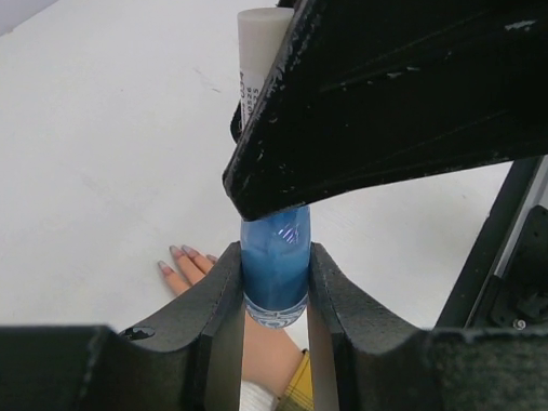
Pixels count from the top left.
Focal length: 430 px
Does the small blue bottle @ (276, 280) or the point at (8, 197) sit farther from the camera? point at (8, 197)
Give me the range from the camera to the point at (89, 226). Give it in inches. 19.5
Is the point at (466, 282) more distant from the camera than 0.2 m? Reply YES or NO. YES
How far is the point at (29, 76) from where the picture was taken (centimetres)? 57.2
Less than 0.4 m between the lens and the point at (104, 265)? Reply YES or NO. NO
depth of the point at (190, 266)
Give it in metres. 0.477
